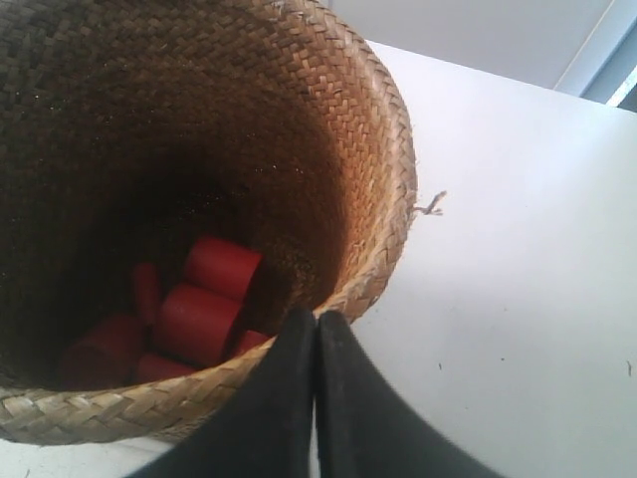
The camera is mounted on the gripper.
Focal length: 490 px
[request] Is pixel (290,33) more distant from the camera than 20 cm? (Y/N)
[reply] Y.
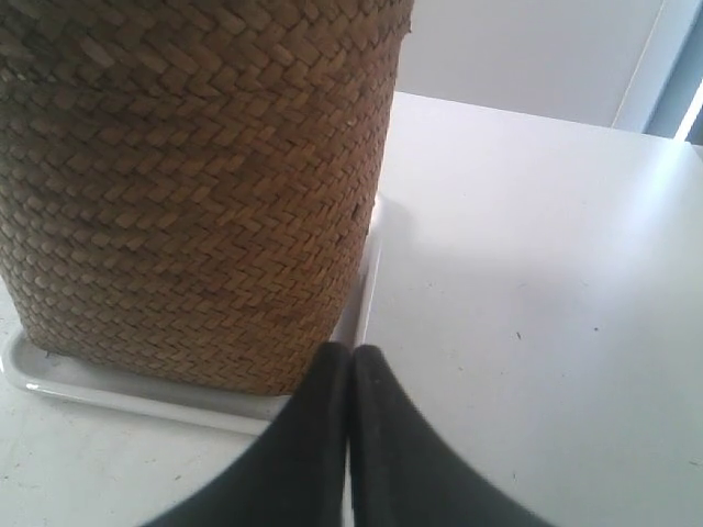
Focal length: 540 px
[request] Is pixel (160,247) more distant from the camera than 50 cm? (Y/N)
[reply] N.
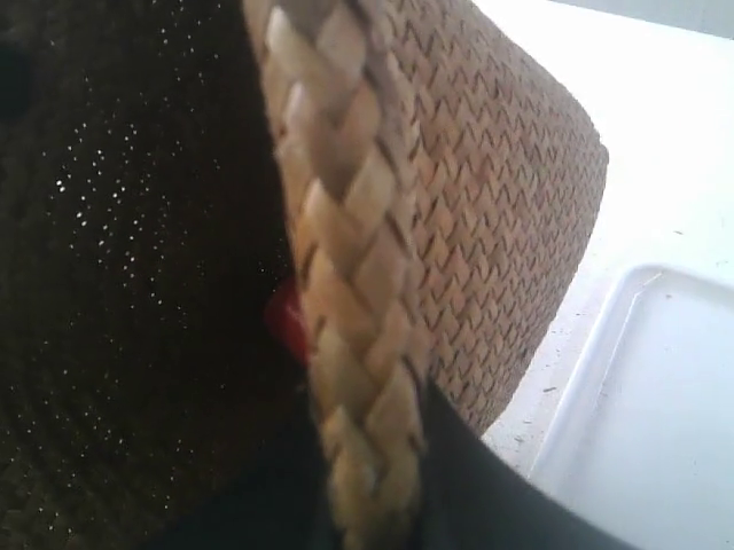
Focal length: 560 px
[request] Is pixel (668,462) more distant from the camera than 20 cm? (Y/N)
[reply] Y.
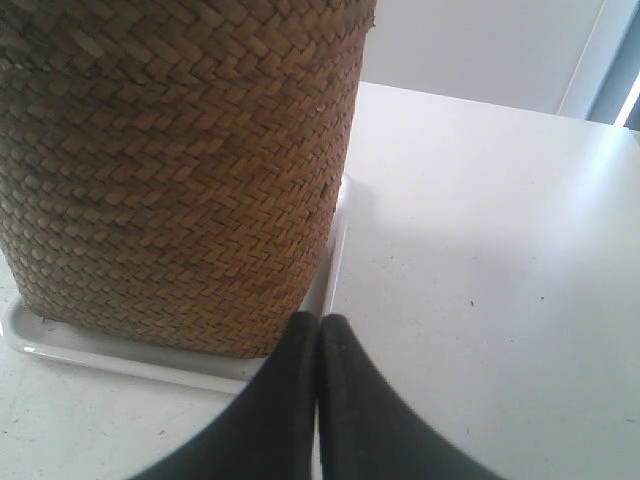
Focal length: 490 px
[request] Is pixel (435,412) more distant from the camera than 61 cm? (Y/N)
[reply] N.
